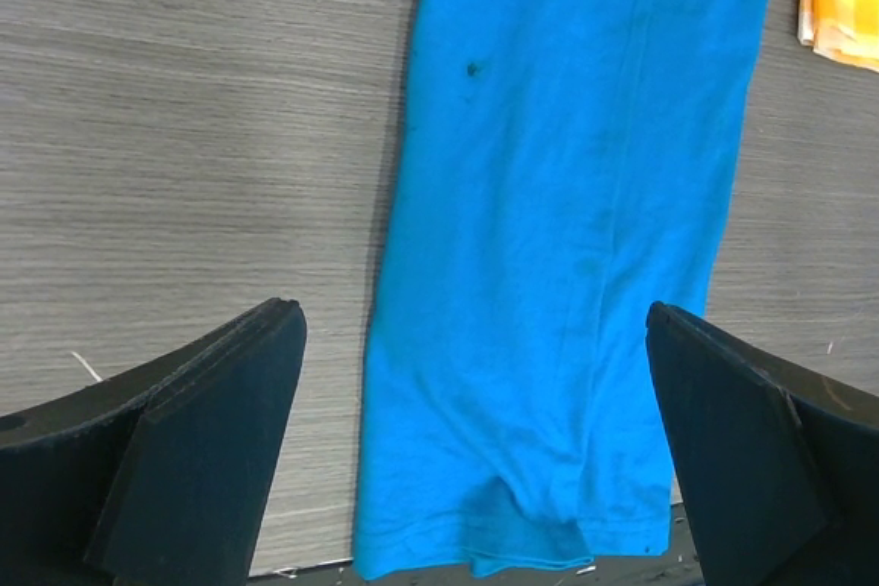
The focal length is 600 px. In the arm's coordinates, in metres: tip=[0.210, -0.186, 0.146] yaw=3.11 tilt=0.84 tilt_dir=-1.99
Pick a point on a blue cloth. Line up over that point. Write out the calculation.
Blue cloth: pixel (585, 41)
Going straight down, the gripper lands at: (361, 252)
Offset right in the picture ~ 0.111 m
Offset up in the picture ~ 0.101 m
Picture right, in the arm's axes = (cos(yaw), sin(yaw)) = (cos(3.11), sin(3.11)) = (-1.000, 0.032)
Picture up, in the arm's axes = (-sin(yaw), cos(yaw)) = (-0.032, -1.000)
Move = offset right * picture right + offset up * picture up = 0.111 * (-1.000, 0.032) + 0.101 * (-0.032, -1.000) = (-0.114, -0.097) m
Target = tip + move = (0.210, -0.186) + (-0.114, -0.097) = (0.096, -0.283) m
Length of the move = sqrt((-0.114)**2 + (-0.097)**2) = 0.150 m
Lined up already (within 0.02 m)? 0.150 >= 0.02, so no
